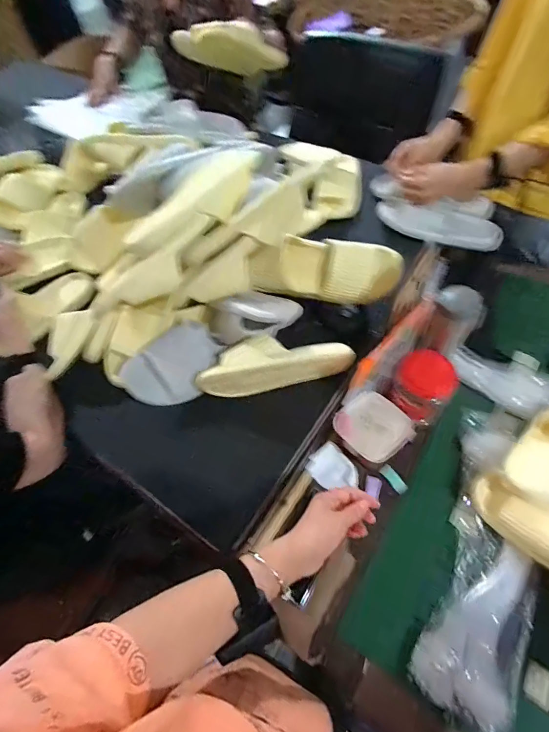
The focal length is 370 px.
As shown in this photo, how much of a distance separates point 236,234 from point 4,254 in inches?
20.70

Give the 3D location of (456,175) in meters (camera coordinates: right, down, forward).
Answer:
(0.373, -0.390, 0.753)

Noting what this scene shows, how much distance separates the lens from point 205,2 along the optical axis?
1.182 m

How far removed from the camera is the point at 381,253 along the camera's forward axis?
25.38 inches

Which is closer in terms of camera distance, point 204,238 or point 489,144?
point 204,238

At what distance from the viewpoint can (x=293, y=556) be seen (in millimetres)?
394

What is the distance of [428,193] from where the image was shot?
799 mm

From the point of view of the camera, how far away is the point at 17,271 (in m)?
0.772

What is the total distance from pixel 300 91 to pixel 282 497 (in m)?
1.382

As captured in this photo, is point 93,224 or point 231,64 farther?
point 231,64

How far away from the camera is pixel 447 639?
49.8 cm

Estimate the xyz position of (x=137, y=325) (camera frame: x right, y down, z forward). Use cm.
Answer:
(-23.9, -7.1, 64.5)

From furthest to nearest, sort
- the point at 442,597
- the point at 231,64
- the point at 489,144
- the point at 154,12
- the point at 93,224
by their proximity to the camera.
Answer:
the point at 154,12
the point at 231,64
the point at 489,144
the point at 93,224
the point at 442,597

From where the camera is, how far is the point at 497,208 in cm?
85.1

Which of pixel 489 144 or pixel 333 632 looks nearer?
pixel 333 632

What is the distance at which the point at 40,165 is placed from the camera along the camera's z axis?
39.43 inches

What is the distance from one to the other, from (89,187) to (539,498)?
117.9 centimetres

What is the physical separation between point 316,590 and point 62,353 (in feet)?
1.881

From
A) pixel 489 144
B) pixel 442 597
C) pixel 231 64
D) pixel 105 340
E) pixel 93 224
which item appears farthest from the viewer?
pixel 231 64

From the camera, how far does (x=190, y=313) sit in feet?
2.208

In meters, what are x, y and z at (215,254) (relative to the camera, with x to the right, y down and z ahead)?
(-0.094, -0.177, 0.585)

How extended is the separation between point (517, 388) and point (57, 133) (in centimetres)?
160.5

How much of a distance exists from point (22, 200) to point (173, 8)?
31.28 inches
